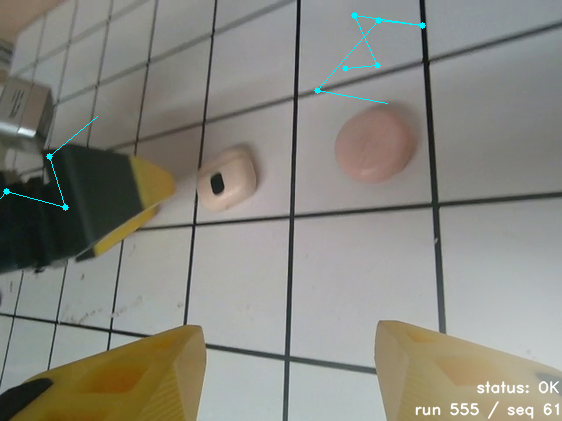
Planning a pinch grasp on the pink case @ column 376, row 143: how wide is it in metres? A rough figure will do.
0.05
